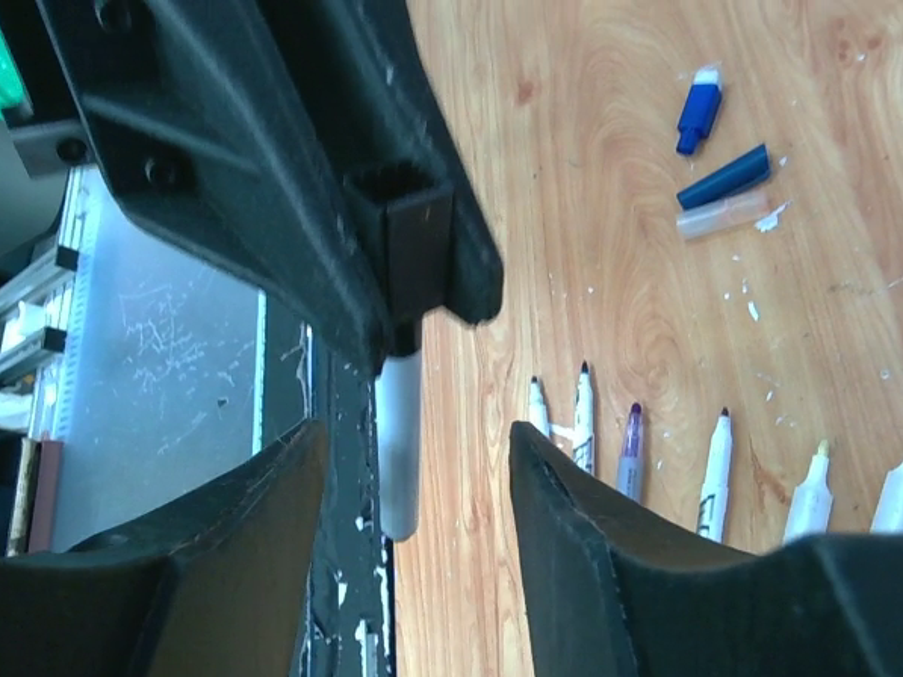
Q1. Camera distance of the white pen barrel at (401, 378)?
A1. 11 centimetres

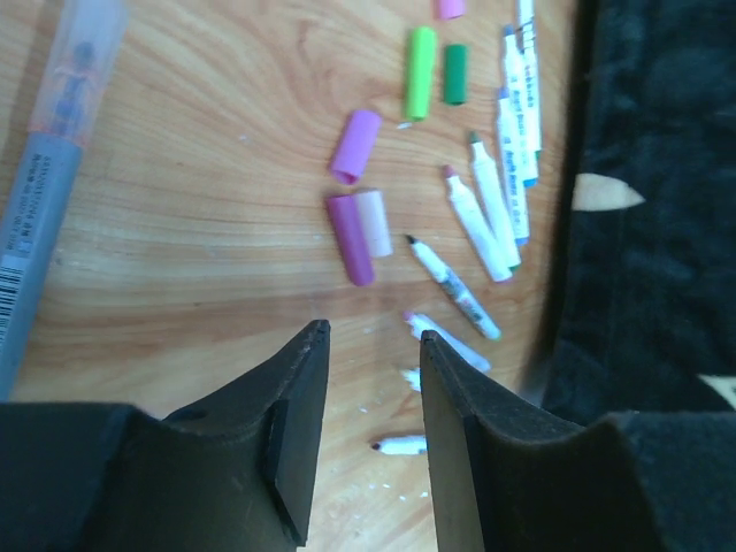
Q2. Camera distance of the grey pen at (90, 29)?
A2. 11 centimetres

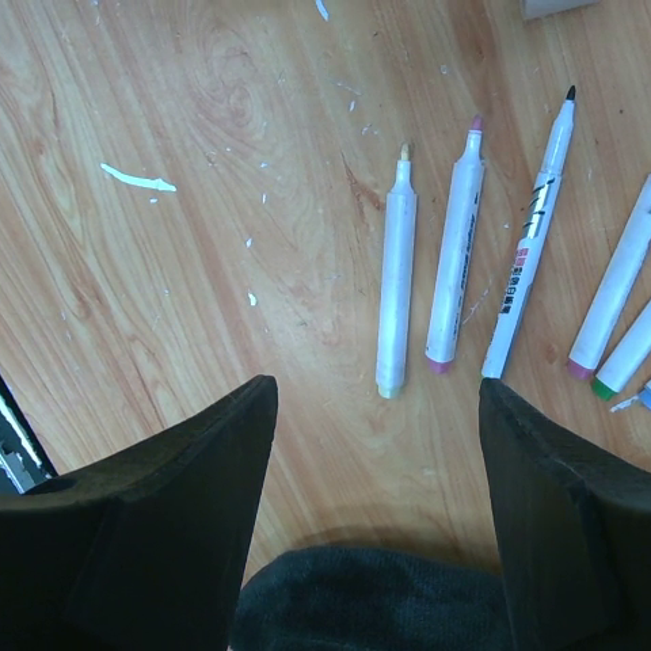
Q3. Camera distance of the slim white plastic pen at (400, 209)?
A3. 22 centimetres

